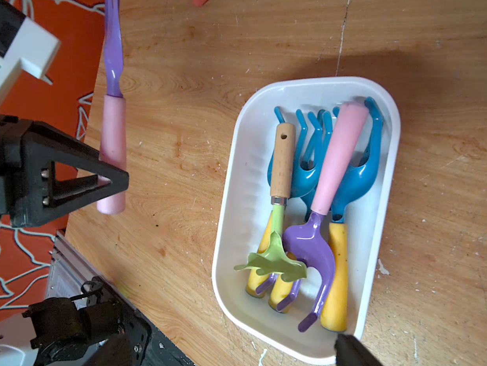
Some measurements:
Counting pixel rows from the top of the image, which of the yellow handle located at (336, 306) or the pink handle located at (351, 119) has the lower row index?
the pink handle
If your eyes travel down the frame, which of the yellow handle located at (336, 306) or the pink handle located at (351, 119) is the final one they meet?
the yellow handle
If the gripper sweeps from the far left of the camera view to the far right, does it pass the yellow handle located at (336, 306) before or after passing its current position?
after
If the yellow handle located at (336, 306) is the target, which direction of camera turn would worsen the aim, right or left?
left
